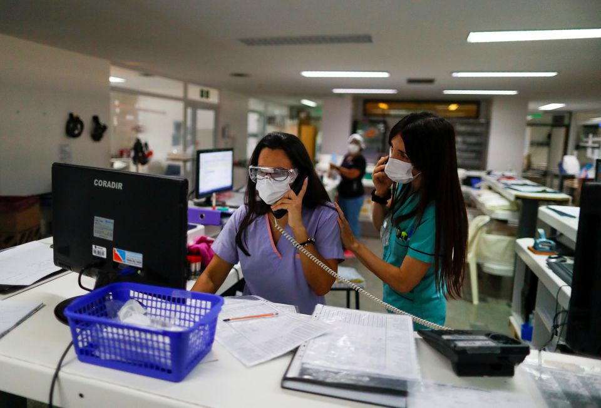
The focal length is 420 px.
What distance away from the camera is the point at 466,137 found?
9859 mm

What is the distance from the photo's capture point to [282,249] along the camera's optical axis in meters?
1.68

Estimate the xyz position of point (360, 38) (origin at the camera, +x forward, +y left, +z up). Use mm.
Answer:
(4242, -608, 1666)

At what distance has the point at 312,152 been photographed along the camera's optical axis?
562 inches

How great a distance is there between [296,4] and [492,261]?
3.03m

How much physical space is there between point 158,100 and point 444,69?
5108 mm

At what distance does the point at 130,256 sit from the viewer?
1299 mm

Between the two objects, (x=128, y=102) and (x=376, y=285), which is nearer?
(x=376, y=285)

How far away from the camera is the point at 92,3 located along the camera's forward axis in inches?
134

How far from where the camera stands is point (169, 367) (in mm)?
978

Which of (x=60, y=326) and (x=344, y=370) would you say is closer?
(x=344, y=370)

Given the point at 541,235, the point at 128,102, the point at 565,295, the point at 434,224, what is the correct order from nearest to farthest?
the point at 434,224
the point at 565,295
the point at 541,235
the point at 128,102

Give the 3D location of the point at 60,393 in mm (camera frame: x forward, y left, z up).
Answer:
(1009, 575, -453)

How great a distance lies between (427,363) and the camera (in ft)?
3.65

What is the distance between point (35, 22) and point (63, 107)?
1618 millimetres

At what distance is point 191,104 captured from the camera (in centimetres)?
879

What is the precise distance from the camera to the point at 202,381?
0.99 meters

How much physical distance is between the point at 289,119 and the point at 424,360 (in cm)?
1563

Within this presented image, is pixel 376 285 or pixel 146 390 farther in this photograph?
pixel 376 285

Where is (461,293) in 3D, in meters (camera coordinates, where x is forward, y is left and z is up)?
(4.34, -1.66, -0.92)

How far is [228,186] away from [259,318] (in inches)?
108

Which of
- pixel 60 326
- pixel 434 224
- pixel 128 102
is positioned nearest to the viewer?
pixel 60 326

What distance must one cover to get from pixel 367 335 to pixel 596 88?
8.10 metres
